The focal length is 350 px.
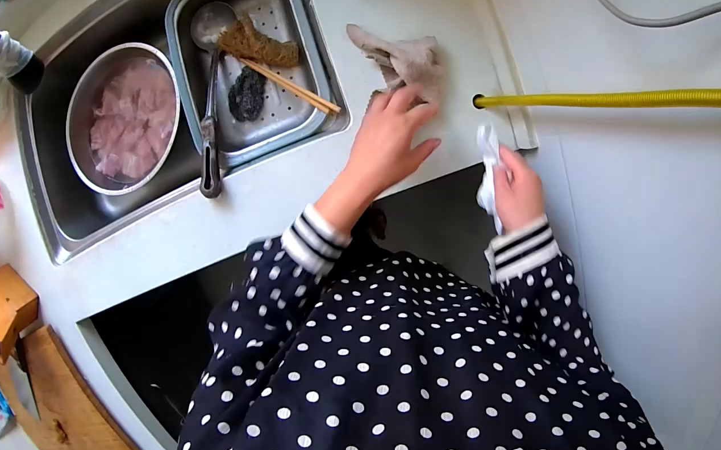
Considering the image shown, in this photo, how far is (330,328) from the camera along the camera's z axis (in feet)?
0.976

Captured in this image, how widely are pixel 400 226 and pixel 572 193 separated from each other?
0.929 metres

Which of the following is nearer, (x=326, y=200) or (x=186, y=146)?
(x=326, y=200)

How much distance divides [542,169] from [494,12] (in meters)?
0.255

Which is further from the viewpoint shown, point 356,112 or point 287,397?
point 356,112

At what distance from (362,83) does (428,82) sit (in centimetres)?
9.2

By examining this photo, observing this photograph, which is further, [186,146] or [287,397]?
[186,146]

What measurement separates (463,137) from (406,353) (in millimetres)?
342

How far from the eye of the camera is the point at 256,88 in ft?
1.769

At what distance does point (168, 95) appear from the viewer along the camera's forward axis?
0.584 metres

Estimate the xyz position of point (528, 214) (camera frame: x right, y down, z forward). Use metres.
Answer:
(0.186, -0.012, 0.356)

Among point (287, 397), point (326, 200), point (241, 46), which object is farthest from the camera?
point (241, 46)

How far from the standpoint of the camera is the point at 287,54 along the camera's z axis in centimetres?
51.6

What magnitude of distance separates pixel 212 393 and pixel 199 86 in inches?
18.15

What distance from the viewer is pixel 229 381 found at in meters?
0.233

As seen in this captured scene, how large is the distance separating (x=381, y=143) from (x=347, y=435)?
27.5 centimetres

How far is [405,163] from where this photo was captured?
1.190 ft

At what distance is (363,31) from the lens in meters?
0.425

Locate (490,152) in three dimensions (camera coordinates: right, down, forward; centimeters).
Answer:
(15.7, -8.9, 39.8)

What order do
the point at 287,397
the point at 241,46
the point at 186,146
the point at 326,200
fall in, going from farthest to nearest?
the point at 186,146, the point at 241,46, the point at 326,200, the point at 287,397

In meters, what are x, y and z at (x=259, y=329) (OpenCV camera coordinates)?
(-0.096, 0.096, 0.305)

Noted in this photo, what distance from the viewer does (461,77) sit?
47.3 cm

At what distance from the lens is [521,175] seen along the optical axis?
367 mm
